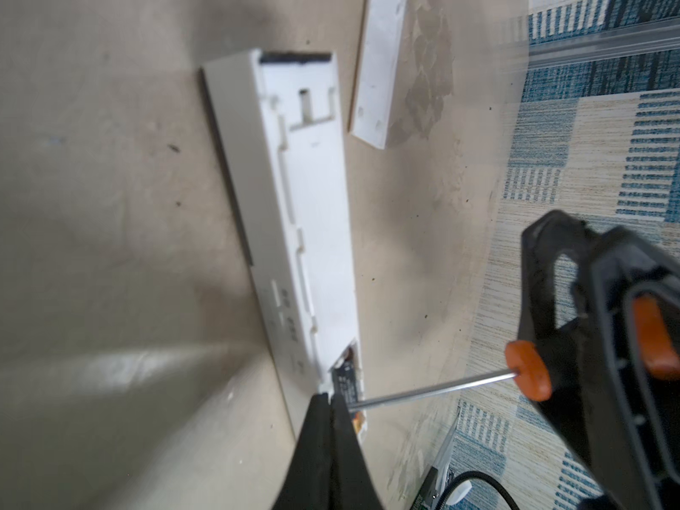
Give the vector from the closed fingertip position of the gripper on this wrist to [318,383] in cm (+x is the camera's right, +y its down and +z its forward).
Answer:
(-0.2, -0.8, 0.2)

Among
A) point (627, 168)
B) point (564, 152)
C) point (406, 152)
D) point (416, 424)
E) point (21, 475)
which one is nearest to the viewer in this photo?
point (21, 475)

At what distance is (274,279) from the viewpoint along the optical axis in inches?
3.31

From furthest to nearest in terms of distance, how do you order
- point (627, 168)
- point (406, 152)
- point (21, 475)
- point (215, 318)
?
point (627, 168) > point (406, 152) > point (215, 318) > point (21, 475)

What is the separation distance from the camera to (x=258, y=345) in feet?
0.334

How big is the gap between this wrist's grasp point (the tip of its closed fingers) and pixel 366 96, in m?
0.119

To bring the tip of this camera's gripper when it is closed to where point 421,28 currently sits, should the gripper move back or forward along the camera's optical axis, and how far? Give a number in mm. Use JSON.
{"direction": "forward", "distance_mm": 67}

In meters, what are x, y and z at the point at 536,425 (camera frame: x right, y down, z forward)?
(0.389, 0.317, 0.598)

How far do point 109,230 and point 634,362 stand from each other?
5.43 inches

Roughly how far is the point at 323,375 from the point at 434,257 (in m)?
0.195

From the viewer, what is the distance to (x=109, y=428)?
0.066 m

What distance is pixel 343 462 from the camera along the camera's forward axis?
2.65 inches

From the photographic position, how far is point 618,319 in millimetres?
84

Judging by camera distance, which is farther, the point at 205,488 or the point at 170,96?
the point at 205,488

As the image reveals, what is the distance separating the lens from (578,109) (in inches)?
22.84

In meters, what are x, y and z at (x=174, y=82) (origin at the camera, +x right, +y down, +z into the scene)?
(-0.039, -0.037, 0.063)

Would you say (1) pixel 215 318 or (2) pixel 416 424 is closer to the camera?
(1) pixel 215 318

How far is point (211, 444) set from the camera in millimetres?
93

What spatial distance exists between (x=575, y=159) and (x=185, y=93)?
731mm

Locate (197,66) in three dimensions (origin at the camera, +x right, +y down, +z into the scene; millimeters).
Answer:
(-35, -43, 66)

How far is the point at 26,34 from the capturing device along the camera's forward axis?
0.143ft

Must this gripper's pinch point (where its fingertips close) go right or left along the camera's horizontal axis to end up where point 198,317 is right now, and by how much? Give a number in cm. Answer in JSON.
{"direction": "left", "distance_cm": 3.5}

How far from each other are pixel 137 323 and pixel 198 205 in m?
0.031

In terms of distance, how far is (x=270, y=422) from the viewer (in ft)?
0.377

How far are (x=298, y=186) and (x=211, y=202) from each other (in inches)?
1.02

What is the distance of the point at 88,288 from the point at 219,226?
0.032m
